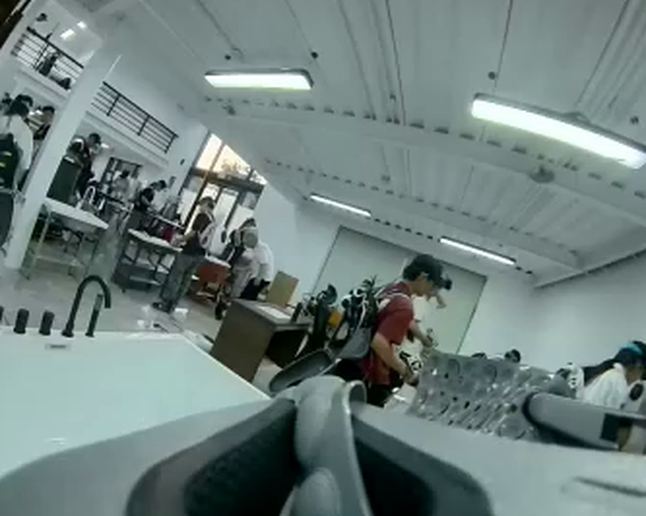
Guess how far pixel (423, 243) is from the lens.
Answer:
3.85 m
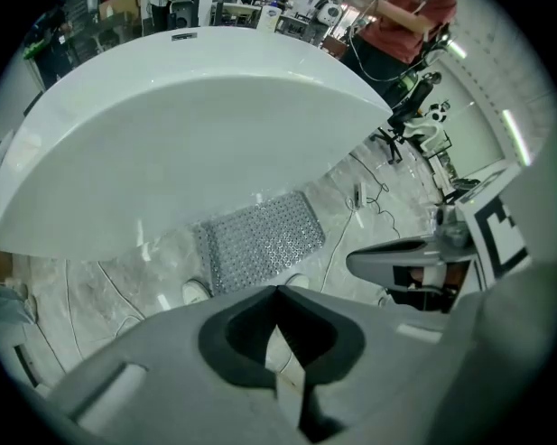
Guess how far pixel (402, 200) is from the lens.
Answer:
1.35 m
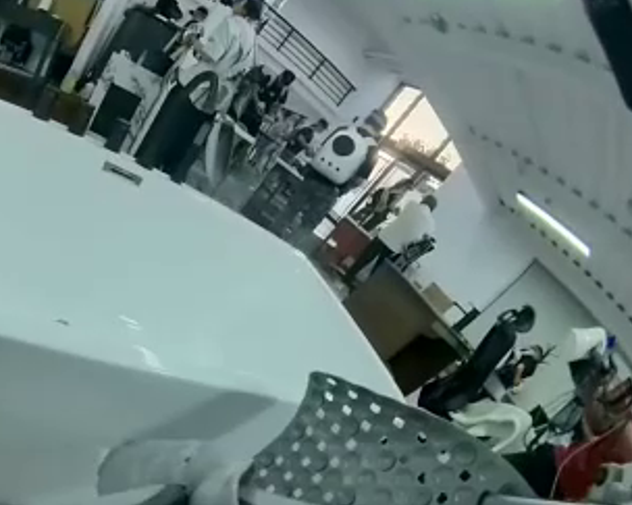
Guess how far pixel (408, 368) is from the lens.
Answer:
2.08 m
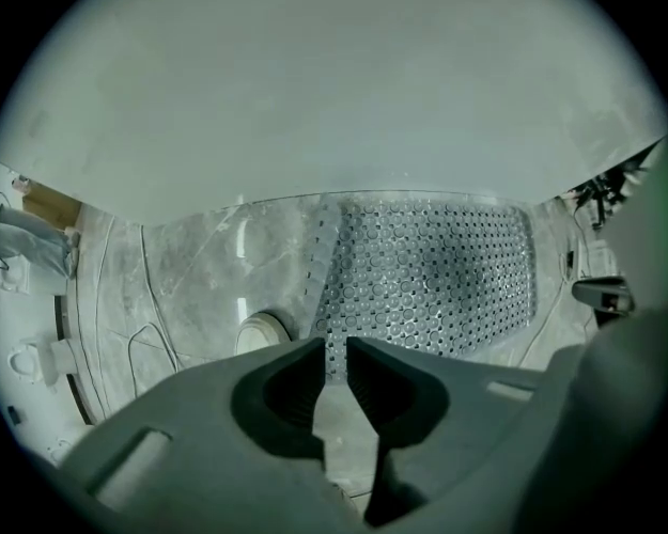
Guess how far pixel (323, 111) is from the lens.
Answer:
0.15 m
